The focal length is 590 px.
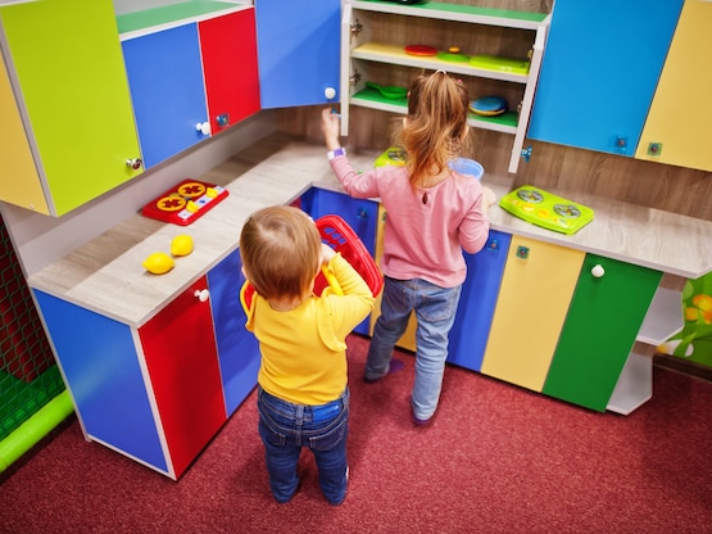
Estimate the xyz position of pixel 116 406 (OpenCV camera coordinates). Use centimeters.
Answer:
(-74, 43, 181)

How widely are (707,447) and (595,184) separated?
1.04m

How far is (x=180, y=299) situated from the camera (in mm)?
1656

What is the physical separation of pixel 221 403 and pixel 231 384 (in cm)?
7

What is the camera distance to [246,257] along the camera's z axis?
52.6 inches

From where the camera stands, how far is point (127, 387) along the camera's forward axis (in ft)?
5.61

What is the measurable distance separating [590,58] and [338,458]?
4.62ft

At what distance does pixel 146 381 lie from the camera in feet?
5.38

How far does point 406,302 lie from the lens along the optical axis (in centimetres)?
198

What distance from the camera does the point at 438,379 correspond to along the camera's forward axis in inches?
81.8

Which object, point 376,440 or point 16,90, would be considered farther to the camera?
point 376,440

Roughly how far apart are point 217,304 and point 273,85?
32.1 inches

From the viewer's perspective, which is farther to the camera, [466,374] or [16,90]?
[466,374]

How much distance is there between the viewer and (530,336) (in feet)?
7.16

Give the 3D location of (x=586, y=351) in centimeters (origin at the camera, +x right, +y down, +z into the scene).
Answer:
(83, 30, 212)

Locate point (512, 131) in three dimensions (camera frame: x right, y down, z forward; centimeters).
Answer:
(51, -44, 194)

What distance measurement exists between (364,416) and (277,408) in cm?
67

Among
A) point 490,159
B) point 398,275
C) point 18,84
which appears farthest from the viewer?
point 490,159

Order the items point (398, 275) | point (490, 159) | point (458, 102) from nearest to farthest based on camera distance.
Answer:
point (458, 102) < point (398, 275) < point (490, 159)

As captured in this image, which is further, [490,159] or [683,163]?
[490,159]

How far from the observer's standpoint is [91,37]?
1405mm

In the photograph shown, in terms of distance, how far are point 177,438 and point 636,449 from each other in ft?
5.23

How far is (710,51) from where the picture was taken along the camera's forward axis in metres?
1.64
